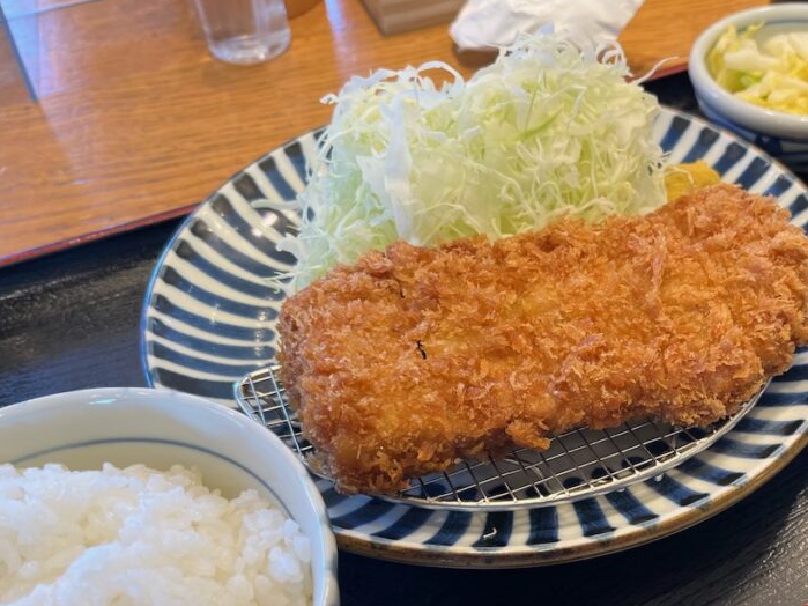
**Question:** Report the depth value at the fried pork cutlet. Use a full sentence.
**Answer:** From where the picture was taken, the fried pork cutlet is about 303 millimeters away.

